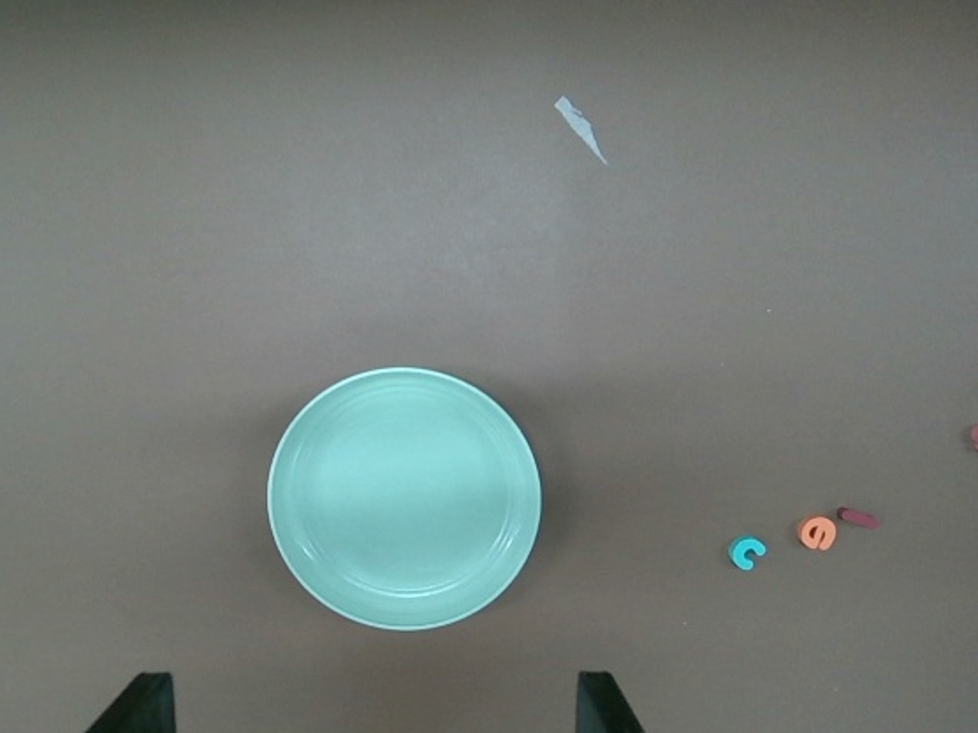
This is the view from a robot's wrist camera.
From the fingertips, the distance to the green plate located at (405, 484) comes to 348 millimeters.
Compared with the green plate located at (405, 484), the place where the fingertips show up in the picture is lower.
